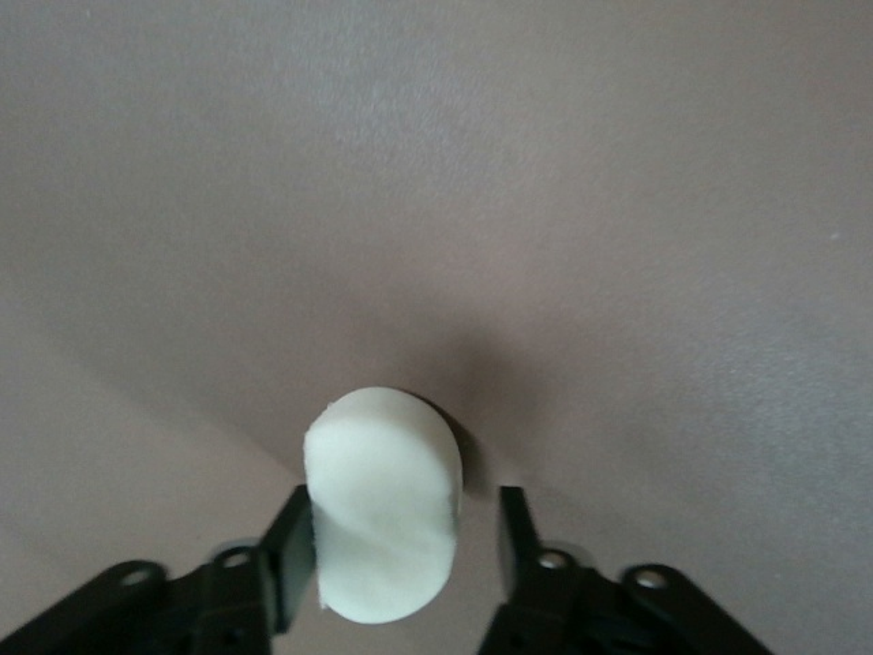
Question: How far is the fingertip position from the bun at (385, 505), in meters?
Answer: 0.029 meters.

